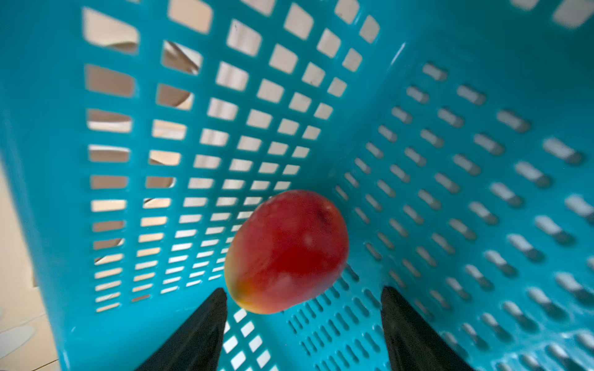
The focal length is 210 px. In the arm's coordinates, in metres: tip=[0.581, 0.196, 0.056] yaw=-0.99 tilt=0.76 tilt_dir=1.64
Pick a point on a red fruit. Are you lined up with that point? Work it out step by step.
Red fruit: at (287, 254)
Where the gripper would land if it went straight down: (302, 299)
Gap right in the image ≈ 0.004 m
Gap up in the image ≈ 0.026 m
Image right, in the arm's axes = (cos(yaw), sin(yaw)) = (cos(-0.99), sin(-0.99)) = (0.549, -0.836)
Image up, in the arm's axes = (-sin(yaw), cos(yaw)) = (0.836, 0.549)
Move = gap right × image right + gap up × image up = 0.004 × (0.549, -0.836) + 0.026 × (0.836, 0.549) = (0.024, 0.011) m
New position = tip + move = (0.581, 0.196) + (0.024, 0.011) = (0.605, 0.207) m
Length of the move = √(0.024² + 0.011²) = 0.026 m
Lined up (within 0.02 m)? 0.026 ≥ 0.02, so no
